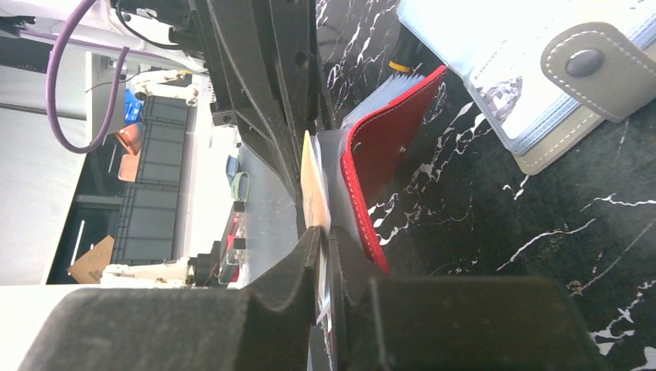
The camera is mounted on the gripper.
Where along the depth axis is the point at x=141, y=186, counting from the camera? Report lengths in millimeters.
2362 mm
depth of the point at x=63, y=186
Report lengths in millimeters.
2454 mm
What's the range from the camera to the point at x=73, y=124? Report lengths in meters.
2.742 m
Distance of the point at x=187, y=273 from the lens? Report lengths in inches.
42.3 in
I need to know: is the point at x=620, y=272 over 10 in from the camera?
nope
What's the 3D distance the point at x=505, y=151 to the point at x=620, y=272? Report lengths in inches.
3.0 in
